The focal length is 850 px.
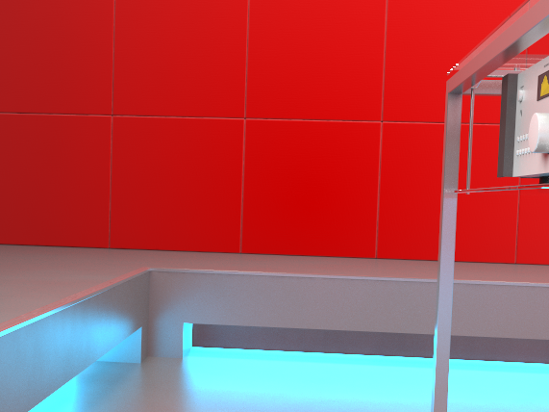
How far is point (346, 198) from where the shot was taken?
3157 millimetres

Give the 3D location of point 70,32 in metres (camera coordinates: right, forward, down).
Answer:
(-0.76, 3.19, -0.65)

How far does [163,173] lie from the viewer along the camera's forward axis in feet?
10.4

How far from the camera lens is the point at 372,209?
315 cm

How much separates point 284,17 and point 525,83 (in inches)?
82.1

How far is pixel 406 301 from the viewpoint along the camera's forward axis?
235 cm

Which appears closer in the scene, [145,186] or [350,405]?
[350,405]

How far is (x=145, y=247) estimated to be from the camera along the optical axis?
3186 millimetres

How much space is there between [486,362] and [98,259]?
4.00 feet

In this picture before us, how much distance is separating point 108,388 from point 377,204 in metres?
1.48

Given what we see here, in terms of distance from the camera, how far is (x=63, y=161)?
3197mm

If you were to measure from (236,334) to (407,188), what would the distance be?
0.95 meters

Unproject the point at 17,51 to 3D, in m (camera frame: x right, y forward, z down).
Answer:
(-0.97, 3.20, -0.58)

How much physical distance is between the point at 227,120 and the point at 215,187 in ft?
0.81

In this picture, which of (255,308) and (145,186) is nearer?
(255,308)

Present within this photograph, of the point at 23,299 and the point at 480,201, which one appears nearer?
the point at 23,299

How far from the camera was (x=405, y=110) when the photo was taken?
315cm

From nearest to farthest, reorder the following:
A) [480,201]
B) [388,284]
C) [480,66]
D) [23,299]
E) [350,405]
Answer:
1. [480,66]
2. [23,299]
3. [350,405]
4. [388,284]
5. [480,201]

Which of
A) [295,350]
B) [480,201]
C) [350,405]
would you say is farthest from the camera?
[480,201]

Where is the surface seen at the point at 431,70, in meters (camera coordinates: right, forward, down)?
(0.56, 3.14, -0.48)

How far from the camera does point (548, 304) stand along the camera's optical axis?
234 centimetres

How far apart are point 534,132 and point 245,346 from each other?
5.48 feet

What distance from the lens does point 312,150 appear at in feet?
10.4
